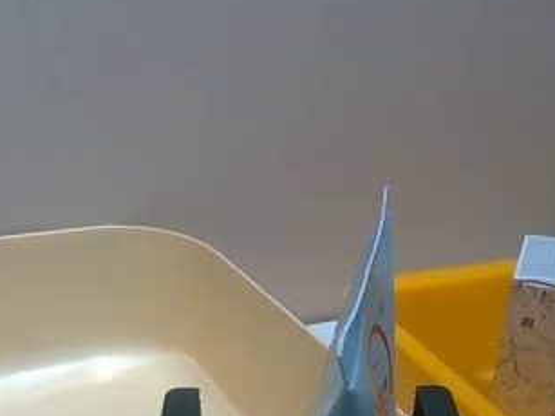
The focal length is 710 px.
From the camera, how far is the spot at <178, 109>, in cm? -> 37.5 centimetres
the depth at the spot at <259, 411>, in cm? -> 33.4 centimetres
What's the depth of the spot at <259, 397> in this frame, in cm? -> 33.4 centimetres
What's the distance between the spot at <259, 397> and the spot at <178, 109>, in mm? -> 152 millimetres
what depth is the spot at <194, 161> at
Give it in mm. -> 390 millimetres
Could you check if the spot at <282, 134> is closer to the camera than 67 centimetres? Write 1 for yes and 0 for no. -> 1
